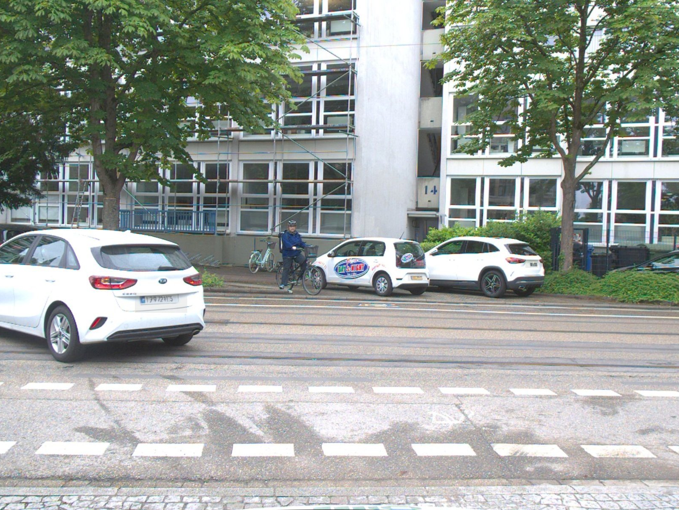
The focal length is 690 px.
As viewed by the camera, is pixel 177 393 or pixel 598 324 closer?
pixel 177 393

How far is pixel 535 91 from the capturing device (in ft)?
59.9

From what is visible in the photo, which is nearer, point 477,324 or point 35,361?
point 35,361

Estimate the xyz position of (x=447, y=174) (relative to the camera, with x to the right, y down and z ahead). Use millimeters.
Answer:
(5115, -3624, 32503)

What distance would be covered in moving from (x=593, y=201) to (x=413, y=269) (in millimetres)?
21913

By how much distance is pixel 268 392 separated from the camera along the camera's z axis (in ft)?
22.6

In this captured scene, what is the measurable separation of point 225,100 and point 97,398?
1453 cm

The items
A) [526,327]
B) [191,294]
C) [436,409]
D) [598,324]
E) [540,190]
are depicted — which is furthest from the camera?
[540,190]

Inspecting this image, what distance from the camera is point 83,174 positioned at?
33.4 meters

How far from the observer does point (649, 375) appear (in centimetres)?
826

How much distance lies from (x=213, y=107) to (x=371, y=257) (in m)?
8.99

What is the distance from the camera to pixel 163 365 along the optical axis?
793 cm

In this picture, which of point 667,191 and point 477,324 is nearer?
point 477,324

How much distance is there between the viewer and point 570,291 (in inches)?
780

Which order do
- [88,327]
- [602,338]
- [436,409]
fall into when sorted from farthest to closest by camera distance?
[602,338] → [88,327] → [436,409]

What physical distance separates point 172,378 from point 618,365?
5.52 metres

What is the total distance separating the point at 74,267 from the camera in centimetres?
793

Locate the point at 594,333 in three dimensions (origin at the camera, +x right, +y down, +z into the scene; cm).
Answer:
(429, 126, 1160)

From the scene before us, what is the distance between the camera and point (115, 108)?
19.6 m

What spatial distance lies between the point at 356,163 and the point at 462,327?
15534mm

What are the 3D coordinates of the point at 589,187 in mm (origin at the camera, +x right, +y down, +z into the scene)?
(13238, -3431, 36497)

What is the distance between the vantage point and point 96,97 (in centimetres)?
1852

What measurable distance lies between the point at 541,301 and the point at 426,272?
3.02 meters
